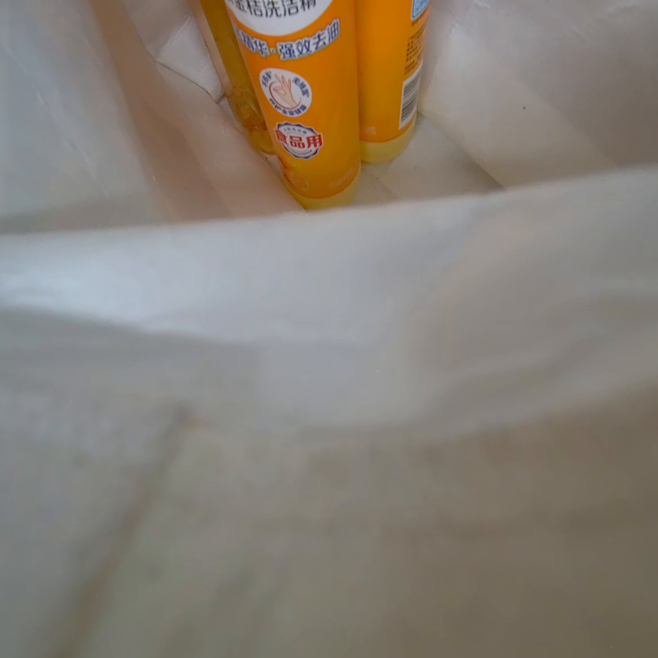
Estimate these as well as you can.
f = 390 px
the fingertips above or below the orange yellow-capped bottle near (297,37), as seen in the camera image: below
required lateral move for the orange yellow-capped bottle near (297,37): left
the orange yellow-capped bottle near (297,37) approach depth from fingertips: 5 inches
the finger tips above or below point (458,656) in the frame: above
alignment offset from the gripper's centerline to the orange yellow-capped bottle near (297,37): 1 inch left / 5 inches up
